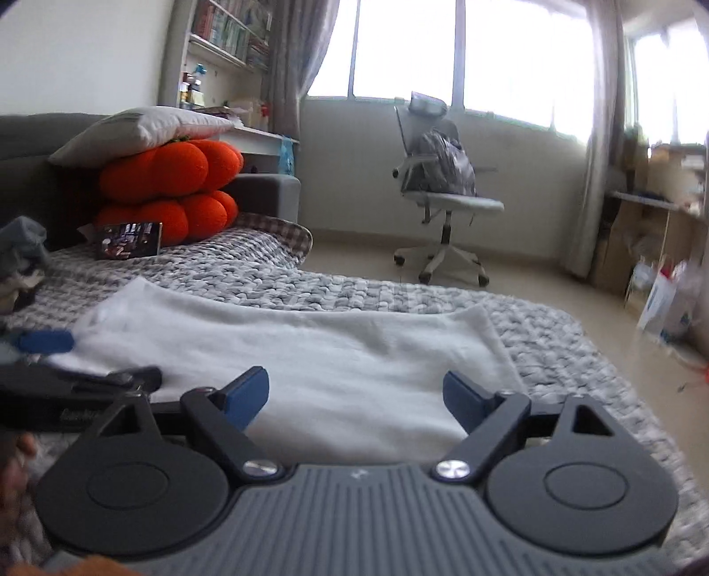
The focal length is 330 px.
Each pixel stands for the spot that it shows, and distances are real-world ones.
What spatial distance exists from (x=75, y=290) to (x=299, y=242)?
0.558m

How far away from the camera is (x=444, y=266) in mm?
1874

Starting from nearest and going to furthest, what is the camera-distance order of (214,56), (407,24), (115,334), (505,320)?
(115,334) < (505,320) < (214,56) < (407,24)

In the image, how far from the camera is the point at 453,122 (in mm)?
1907

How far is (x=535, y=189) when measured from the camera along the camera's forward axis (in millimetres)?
2078

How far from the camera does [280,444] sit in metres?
0.160

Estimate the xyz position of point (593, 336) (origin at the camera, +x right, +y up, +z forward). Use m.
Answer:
(1.110, -0.199, 1.244)

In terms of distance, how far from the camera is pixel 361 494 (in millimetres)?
50

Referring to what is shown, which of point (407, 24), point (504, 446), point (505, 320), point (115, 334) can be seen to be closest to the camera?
point (504, 446)

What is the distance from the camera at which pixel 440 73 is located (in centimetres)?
192.8

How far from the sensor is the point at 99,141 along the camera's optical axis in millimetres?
500

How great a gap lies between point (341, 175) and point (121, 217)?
1.855m

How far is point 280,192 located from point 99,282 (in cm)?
53.6

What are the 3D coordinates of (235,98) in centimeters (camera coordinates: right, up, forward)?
(-82.9, 134.4, 187.5)

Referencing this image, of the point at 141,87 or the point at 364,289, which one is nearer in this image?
the point at 364,289

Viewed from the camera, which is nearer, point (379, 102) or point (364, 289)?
point (364, 289)

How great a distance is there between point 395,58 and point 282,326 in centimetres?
241.3

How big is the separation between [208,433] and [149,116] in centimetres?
71.9

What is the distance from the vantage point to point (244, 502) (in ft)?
0.152

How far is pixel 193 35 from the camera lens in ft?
3.525

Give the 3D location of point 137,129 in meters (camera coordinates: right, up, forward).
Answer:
(-0.432, 0.326, 0.487)

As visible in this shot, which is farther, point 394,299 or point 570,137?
point 570,137

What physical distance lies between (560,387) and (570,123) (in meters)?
2.588
